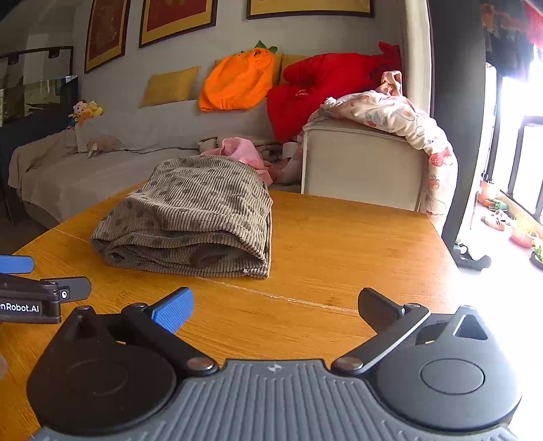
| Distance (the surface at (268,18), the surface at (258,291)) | 147.7 cm. |
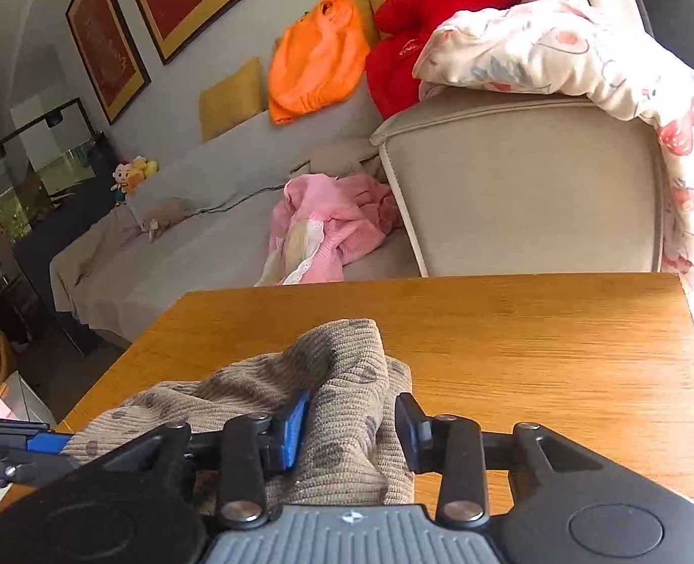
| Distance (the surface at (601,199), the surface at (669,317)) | 10.8 cm. |
